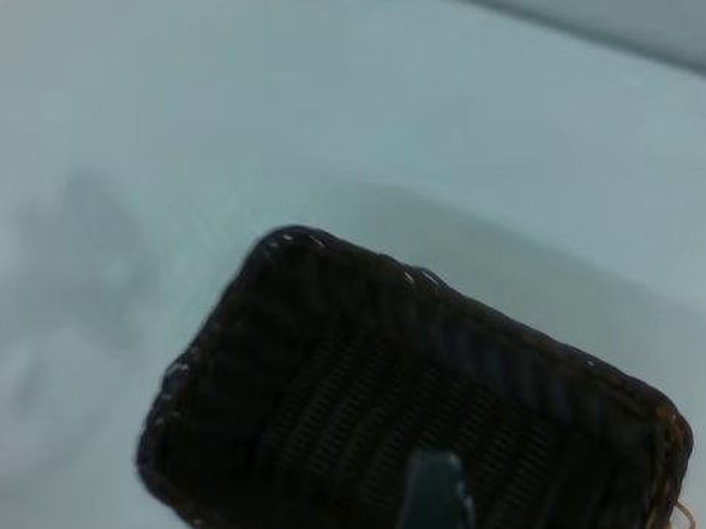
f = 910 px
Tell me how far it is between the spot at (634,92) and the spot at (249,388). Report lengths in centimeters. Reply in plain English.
The distance is about 37.8 centimetres.
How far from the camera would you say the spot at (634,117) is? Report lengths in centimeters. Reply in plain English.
It's about 71.5 centimetres away.
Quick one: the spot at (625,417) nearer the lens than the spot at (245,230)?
yes
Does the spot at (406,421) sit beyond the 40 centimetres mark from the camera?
yes
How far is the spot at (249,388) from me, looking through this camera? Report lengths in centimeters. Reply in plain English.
Maybe 65.5 centimetres.
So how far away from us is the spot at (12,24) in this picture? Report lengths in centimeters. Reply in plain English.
93.1 centimetres or so.
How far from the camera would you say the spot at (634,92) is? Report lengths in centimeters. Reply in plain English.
The spot at (634,92) sits about 72.3 centimetres away.
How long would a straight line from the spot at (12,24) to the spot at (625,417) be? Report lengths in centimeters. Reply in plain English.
~72.6 centimetres
